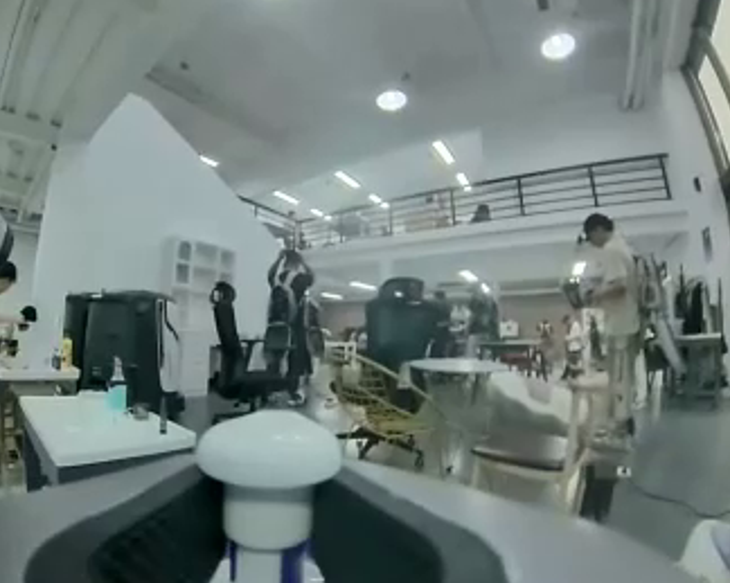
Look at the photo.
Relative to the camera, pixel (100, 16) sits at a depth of 1233 mm.
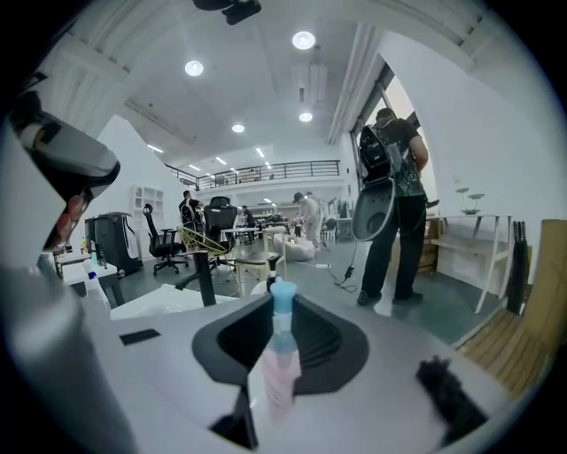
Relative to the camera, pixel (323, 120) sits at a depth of 4675 mm.
